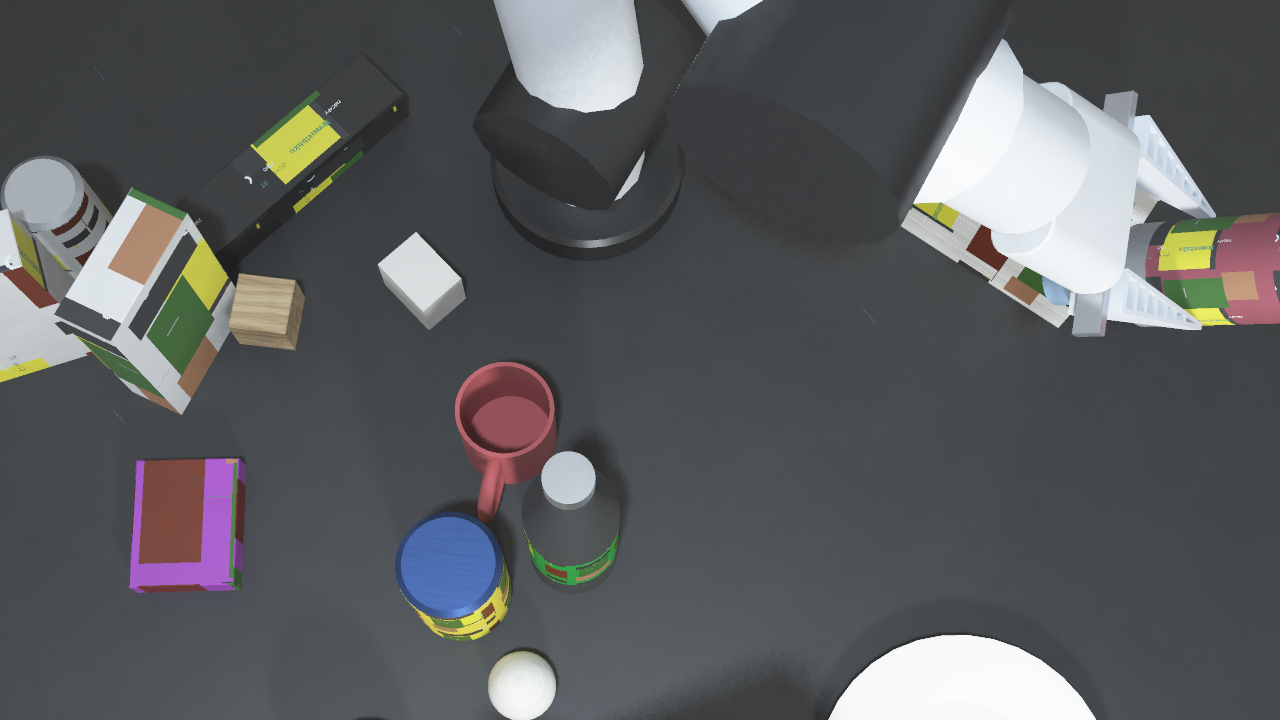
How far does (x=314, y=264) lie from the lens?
3.856 ft

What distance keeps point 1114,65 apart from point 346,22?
23.13 inches

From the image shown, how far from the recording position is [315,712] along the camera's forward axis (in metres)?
1.084

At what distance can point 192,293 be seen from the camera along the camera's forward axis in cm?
106.1

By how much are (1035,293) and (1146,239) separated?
0.285 meters

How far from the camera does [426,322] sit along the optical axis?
114.5cm

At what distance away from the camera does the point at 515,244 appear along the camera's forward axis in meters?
1.184

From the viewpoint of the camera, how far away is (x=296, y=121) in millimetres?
1164

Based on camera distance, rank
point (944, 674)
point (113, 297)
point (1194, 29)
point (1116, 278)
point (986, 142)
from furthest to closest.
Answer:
point (1194, 29) > point (944, 674) > point (113, 297) > point (1116, 278) > point (986, 142)

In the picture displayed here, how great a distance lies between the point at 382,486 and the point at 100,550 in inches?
7.73

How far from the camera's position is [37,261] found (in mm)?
1031

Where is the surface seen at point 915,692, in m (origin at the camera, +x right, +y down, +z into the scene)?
(0.185, 0.224, 1.089)

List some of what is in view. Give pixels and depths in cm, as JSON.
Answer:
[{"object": "cube", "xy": [266, 311], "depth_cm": 112.2}, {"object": "bottle", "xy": [571, 524], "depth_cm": 94.6}]

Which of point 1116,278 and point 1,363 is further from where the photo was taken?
point 1,363

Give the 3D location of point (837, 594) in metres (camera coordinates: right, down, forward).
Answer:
(0.136, 0.162, 1.116)

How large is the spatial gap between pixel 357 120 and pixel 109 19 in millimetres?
225

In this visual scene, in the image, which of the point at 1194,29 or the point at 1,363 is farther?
the point at 1194,29

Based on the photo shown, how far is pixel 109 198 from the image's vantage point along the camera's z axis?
1.186 m
